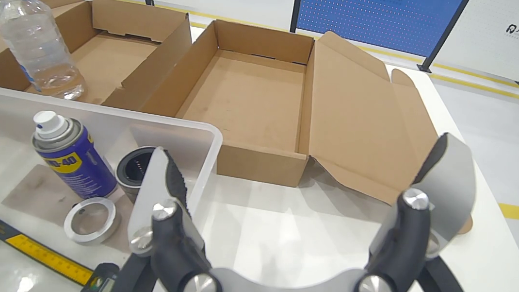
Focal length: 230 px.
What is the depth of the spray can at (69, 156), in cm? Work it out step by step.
Physical span: about 4.5 cm
Opposite edges: (54, 170), (91, 138)
Apparent span = sqrt((91 - 54)^2 + (170 - 138)^2) = 49 px
Distance = focal length * physical span / apparent span = 230 * 4.5 / 49 = 21.1 cm
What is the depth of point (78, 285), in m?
0.202
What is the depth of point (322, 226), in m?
0.287
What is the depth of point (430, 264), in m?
0.079
